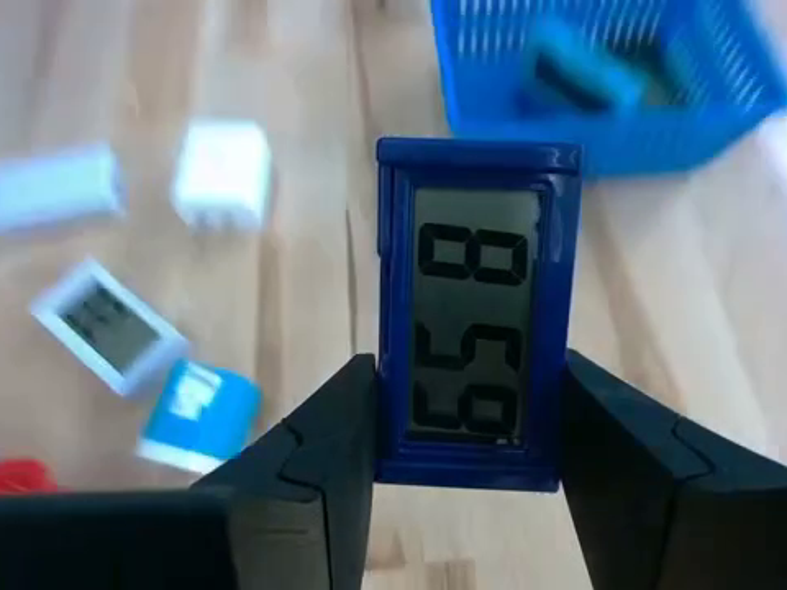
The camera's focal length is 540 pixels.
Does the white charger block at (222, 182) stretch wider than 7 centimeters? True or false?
False.
